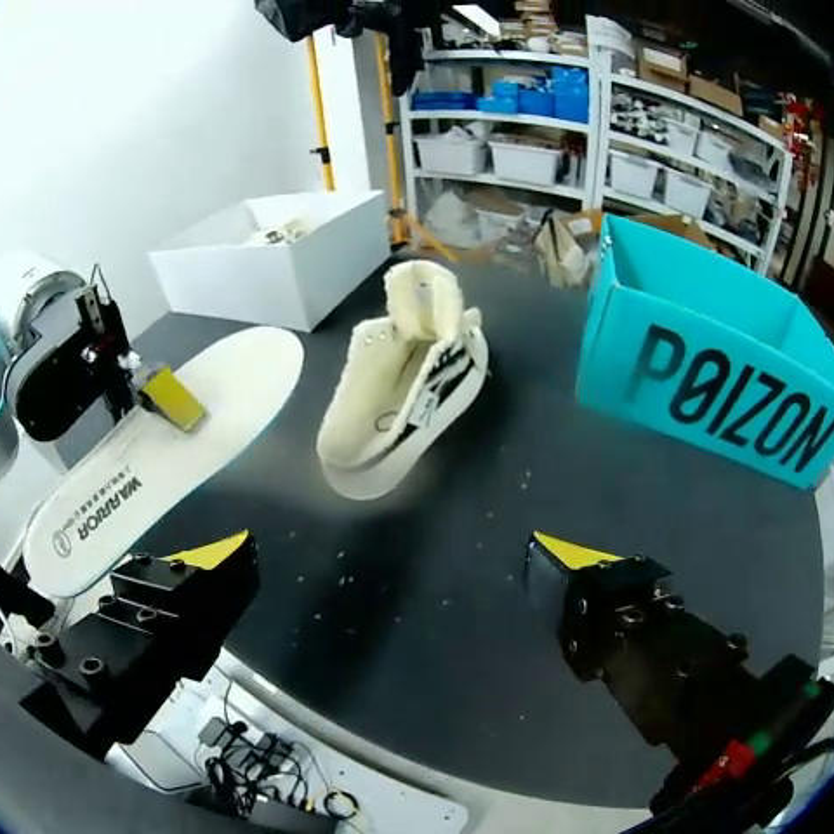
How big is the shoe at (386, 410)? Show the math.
Actual size ≈ 21.3 cm
Opposite edges: (339, 493), (458, 288)
Size in pixels = √((458 − 339)² + (493 − 288)²) = 237 px
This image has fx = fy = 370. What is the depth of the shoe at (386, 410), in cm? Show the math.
Depth = focal length × actual size / size in pixels = 370 × 21.3 / 237 = 33.3 cm
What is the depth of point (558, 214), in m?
1.60
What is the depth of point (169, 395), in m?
0.19
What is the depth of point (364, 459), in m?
0.30
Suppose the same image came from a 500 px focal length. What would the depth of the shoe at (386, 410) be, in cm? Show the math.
Depth = focal length × actual size / size in pixels = 500 × 21.3 / 237 = 44.9 cm
